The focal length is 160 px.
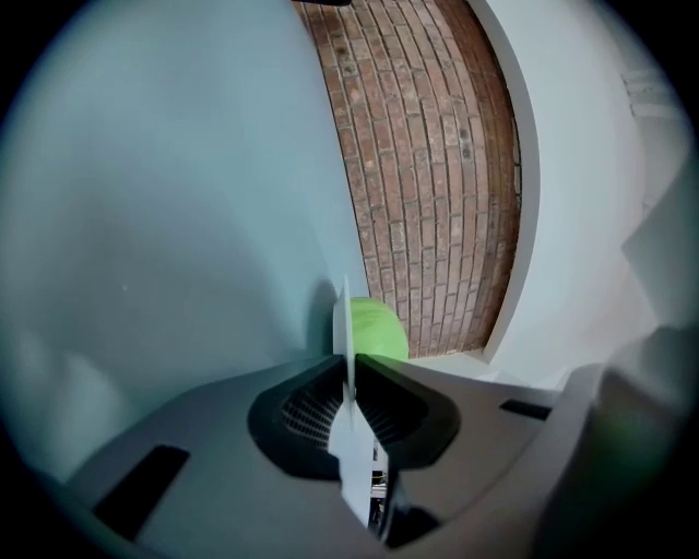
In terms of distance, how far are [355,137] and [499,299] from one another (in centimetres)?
96.9

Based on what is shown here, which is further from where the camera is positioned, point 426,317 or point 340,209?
point 426,317

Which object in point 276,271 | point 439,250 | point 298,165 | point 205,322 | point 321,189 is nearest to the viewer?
point 205,322

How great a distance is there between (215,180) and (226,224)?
0.026 m

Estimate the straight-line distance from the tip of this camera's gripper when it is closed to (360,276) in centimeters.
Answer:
44.7

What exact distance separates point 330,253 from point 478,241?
2.092ft

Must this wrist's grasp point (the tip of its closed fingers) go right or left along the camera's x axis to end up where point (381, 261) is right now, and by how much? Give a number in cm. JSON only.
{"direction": "right", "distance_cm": 12.1}

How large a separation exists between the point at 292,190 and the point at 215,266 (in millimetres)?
120

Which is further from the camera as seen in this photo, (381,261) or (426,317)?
(426,317)

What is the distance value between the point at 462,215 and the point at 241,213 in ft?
2.228

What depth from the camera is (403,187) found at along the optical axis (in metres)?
0.504

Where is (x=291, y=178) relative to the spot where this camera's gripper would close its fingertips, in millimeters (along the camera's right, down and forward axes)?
(-69, -157, 43)

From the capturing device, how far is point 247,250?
0.093 metres

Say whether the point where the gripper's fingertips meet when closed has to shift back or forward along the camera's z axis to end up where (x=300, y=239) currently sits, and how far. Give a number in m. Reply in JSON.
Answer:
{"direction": "forward", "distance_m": 0.056}

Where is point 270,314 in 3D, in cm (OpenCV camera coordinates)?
(-5.6, 2.7, 10.9)

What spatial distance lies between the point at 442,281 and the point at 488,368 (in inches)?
25.66

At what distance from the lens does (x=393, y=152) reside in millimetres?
452

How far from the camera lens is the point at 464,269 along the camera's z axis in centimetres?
61.7

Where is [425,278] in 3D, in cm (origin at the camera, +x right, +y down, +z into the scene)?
(32.2, 0.8, 65.6)

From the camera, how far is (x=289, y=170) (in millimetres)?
150

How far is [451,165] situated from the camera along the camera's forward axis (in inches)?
17.53

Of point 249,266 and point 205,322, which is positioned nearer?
point 205,322

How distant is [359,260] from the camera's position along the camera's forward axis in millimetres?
562

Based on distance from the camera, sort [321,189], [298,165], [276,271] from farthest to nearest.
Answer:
1. [321,189]
2. [298,165]
3. [276,271]

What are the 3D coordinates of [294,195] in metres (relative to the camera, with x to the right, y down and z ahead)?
(-0.057, -0.085, 0.158)

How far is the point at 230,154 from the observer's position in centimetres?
7.5

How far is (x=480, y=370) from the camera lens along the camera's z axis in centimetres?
71.9
